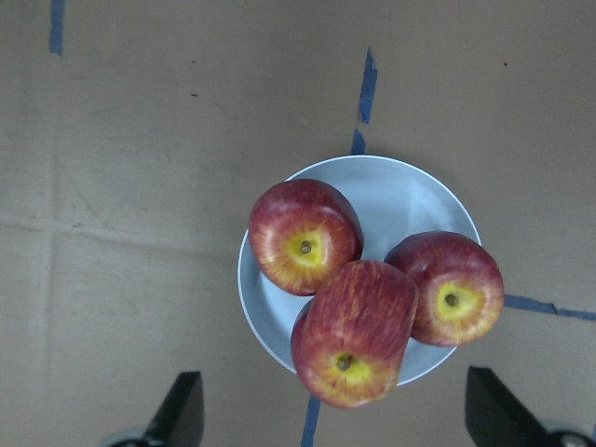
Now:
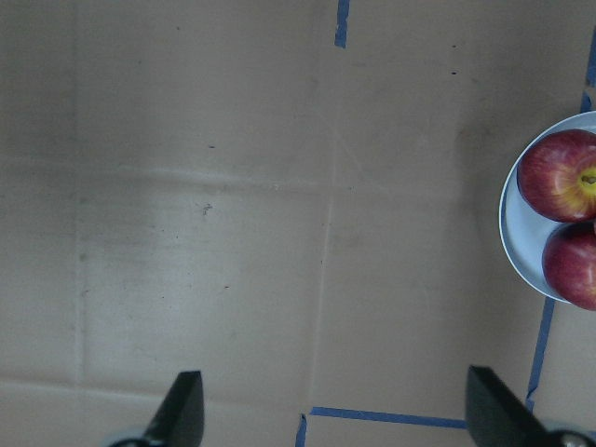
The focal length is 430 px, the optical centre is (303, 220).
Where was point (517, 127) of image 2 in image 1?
[273, 167]
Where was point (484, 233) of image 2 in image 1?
[236, 292]
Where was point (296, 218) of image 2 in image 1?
[13, 257]
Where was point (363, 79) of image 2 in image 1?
[85, 95]
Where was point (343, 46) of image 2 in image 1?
[59, 52]
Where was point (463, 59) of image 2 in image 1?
[205, 78]
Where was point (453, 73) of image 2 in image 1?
[194, 95]
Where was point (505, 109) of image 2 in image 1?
[257, 144]
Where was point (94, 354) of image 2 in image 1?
out of view
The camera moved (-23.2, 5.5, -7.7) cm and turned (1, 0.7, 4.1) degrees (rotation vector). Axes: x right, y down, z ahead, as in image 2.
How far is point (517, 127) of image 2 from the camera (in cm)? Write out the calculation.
Same point in image 1: (273, 167)
Lens distortion: small
With the camera's turn undone = (273, 167) rotated by (-1, -0.7, -4.1) degrees = (264, 177)
Shift in x = 264 - 517 = -253 px
Pixels from centre = 264 - 303 = -39 px
Depth = (focal length * move right - pixels from centre * move ahead) / shift = (430 * (-23.2) - (-39) * (-7.7)) / (-253) = (-9976 - 300.3) / (-253) = -10276.3 / (-253) = 40.6 cm
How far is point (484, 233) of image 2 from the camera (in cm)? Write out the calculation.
Same point in image 1: (236, 292)
Lens distortion: small
With the camera's turn undone = (236, 292) rotated by (-1, -0.7, -4.1) degrees = (236, 305)
Shift in x = 236 - 484 = -248 px
Pixels from centre = 236 - 303 = -67 px
Depth = (focal length * move right - pixels from centre * move ahead) / shift = (430 * (-23.2) - (-67) * (-7.7)) / (-248) = (-9976 - 515.9) / (-248) = -10491.9 / (-248) = 42.3 cm
